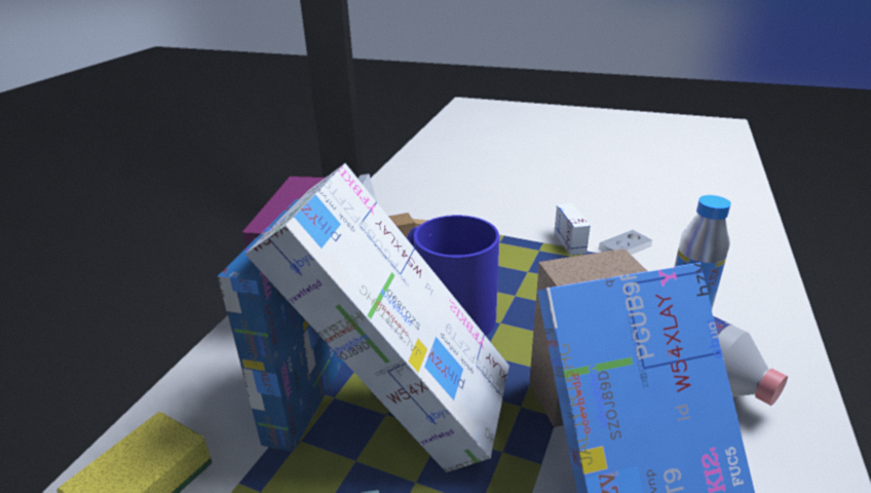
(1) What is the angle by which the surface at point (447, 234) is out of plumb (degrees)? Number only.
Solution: 0
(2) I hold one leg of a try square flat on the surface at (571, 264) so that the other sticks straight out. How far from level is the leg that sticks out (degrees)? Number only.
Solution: 90
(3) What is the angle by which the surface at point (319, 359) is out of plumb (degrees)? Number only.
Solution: 0
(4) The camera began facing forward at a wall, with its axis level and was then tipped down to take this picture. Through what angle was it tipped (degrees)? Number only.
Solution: 31
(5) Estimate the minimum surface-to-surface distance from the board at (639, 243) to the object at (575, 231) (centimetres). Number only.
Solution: 1.9
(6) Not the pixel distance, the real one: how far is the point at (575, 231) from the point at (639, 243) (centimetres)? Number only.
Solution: 9.2
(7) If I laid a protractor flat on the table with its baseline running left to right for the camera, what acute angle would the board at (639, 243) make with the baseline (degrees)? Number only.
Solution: 32
